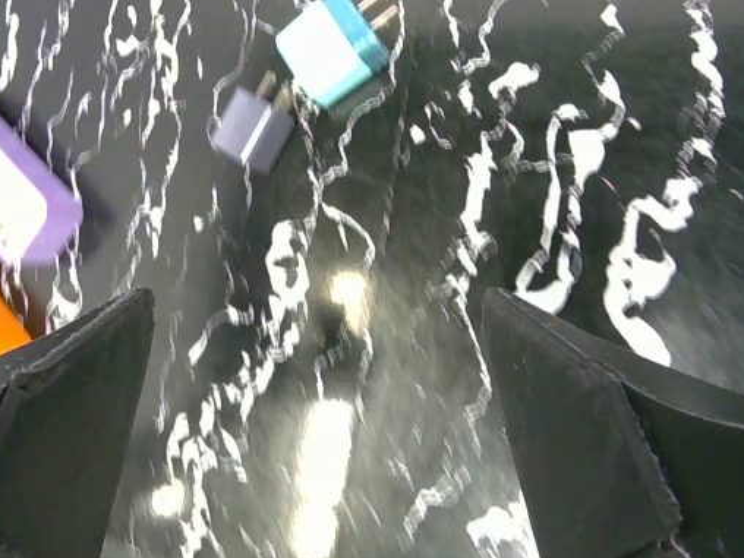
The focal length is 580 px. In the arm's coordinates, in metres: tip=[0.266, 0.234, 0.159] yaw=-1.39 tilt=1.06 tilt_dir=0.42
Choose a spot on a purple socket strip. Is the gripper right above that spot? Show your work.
Purple socket strip: at (25, 214)
Spot straight below the gripper: (437, 306)
Offset right in the image ≈ -0.242 m
Offset up in the image ≈ 0.057 m
Image right, in the arm's axes = (cos(yaw), sin(yaw)) = (cos(-1.39), sin(-1.39)) = (0.180, -0.984)
Image up, in the arm's axes = (-sin(yaw), cos(yaw)) = (0.984, 0.180)
Move = offset right * image right + offset up * image up = -0.242 * (0.180, -0.984) + 0.057 * (0.984, 0.180) = (0.013, 0.248) m
Target = tip + move = (0.266, 0.234) + (0.013, 0.248) = (0.279, 0.482) m
Length of the move = sqrt(0.013^2 + 0.248^2) = 0.248 m
Lined up (within 0.02 m)? 0.248 >= 0.02, so no
